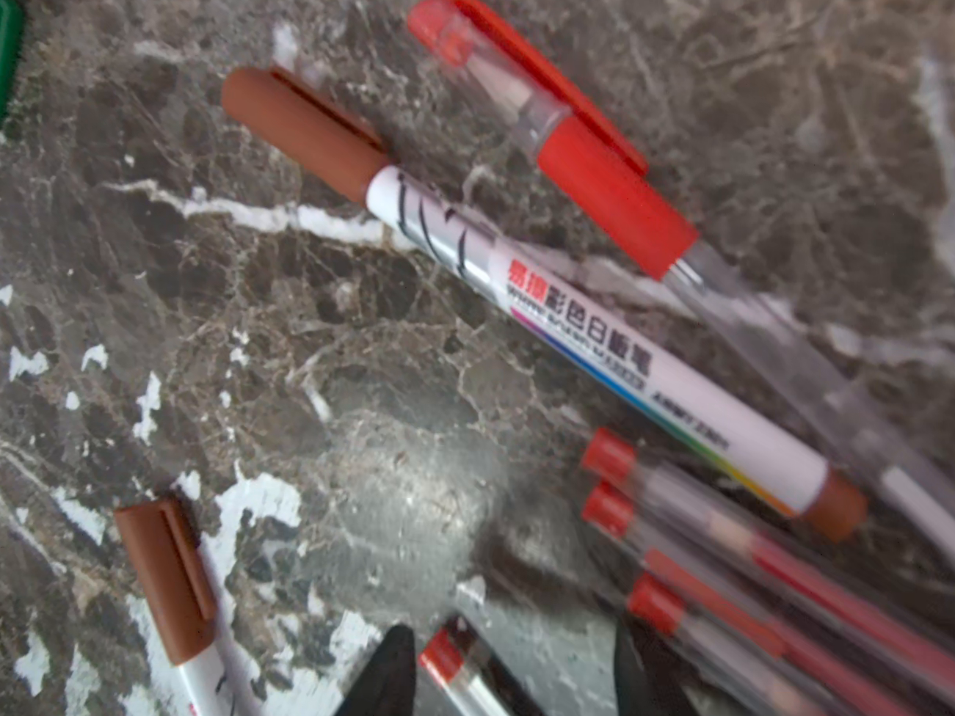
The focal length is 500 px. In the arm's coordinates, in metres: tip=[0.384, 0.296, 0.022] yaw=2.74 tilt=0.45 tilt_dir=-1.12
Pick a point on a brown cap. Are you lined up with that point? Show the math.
Brown cap: pixel (155, 531)
Going straight down, the gripper lands at: (524, 570)
Offset right in the picture ≈ -0.102 m
Offset up in the picture ≈ -0.008 m, ignoring height (the point only appears above the landing spot because of the viewpoint)
Picture right, in the arm's axes = (cos(yaw), sin(yaw)) = (cos(2.74), sin(2.74)) = (-0.920, 0.391)
Picture up, in the arm's axes = (-sin(yaw), cos(yaw)) = (-0.391, -0.920)
Move = offset right × picture right + offset up × picture up = -0.102 × (-0.920, 0.391) + (-0.008) × (-0.391, -0.920) = (0.097, -0.033) m
Goal = tip + move = (0.384, 0.296) + (0.097, -0.033) = (0.481, 0.263) m
Length of the move = √(0.097² + (-0.033)²) = 0.102 m
Lined up (within 0.02 m)? 0.102 ≥ 0.02, so no
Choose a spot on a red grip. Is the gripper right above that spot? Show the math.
Red grip: pixel (605, 188)
Going straight down, the gripper lands at: (524, 570)
Offset right in the picture ≈ 0.016 m
Offset up in the picture ≈ 0.073 m
Picture right, in the arm's axes = (cos(yaw), sin(yaw)) = (cos(2.74), sin(2.74)) = (-0.920, 0.391)
Picture up, in the arm's axes = (-sin(yaw), cos(yaw)) = (-0.391, -0.920)
Move = offset right × picture right + offset up × picture up = 0.016 × (-0.920, 0.391) + 0.073 × (-0.391, -0.920) = (-0.043, -0.061) m
Goal = tip + move = (0.384, 0.296) + (-0.043, -0.061) = (0.341, 0.235) m
Length of the move = √((-0.043)² + (-0.061)²) = 0.075 m
Lined up (within 0.02 m)? 0.075 ≥ 0.02, so no
